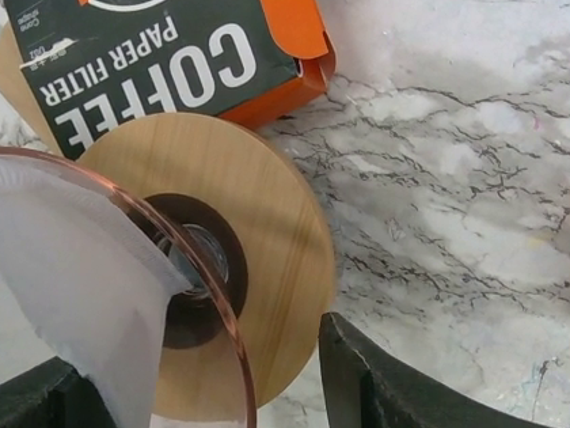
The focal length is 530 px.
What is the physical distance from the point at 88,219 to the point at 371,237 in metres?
0.18

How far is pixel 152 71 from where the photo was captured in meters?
0.26

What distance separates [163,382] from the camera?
0.20 meters

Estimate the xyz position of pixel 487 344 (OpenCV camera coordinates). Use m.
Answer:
(0.103, 0.066, 0.272)

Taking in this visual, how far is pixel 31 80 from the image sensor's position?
26.6cm

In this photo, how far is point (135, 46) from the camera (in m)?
0.26

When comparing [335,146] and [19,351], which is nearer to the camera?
[19,351]

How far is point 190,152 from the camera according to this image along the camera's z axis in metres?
0.19

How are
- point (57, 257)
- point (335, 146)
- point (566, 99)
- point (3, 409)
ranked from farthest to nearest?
point (335, 146) > point (566, 99) > point (57, 257) > point (3, 409)

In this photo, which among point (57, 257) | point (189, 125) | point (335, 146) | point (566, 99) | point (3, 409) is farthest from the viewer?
point (335, 146)

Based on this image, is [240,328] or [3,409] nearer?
[3,409]

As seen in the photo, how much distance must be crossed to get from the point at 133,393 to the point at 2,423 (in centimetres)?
5.9

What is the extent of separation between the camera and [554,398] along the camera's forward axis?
0.870 feet

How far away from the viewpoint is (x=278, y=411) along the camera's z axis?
308mm

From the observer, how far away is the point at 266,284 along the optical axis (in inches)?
7.45

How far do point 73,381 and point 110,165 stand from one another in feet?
0.41

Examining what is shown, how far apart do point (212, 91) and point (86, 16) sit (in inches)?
3.00

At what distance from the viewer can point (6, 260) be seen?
0.358 feet

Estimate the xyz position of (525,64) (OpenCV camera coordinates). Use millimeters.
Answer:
(111, -68, 258)

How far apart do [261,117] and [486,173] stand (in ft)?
0.37

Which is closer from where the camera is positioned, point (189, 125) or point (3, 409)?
point (3, 409)

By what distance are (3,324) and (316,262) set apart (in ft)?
0.33

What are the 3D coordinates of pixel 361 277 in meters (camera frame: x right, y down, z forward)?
(0.041, 0.035, 0.288)
